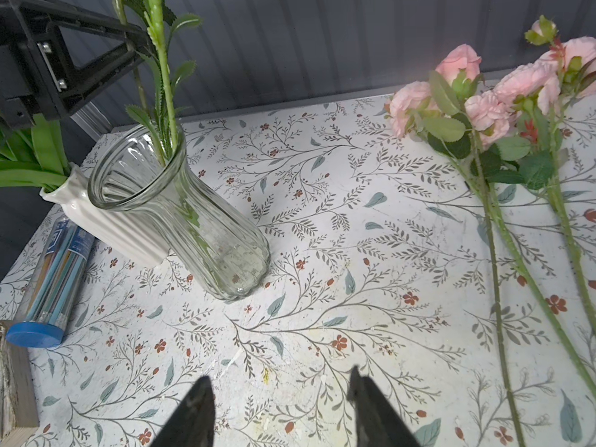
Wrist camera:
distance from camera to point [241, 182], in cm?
52.5 centimeters
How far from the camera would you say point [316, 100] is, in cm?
57.6 centimeters
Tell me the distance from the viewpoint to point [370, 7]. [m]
0.444 meters
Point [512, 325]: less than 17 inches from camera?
yep
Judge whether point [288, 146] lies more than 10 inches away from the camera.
yep
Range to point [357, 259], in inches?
15.2 inches
